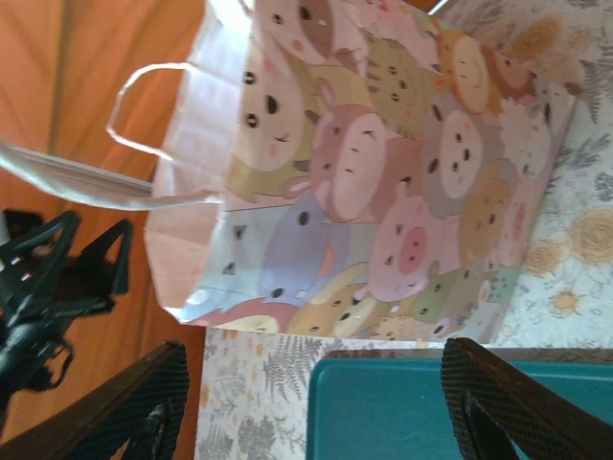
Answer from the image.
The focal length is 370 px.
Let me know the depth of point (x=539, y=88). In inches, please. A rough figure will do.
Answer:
10 inches
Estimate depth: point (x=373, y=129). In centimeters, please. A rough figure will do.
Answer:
17 centimeters
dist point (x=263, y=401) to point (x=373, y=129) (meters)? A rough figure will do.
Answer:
0.52 meters
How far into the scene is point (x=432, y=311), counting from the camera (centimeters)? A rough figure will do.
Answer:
24 centimeters
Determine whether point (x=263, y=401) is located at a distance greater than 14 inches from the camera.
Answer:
yes
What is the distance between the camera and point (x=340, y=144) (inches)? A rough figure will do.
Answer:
6 inches
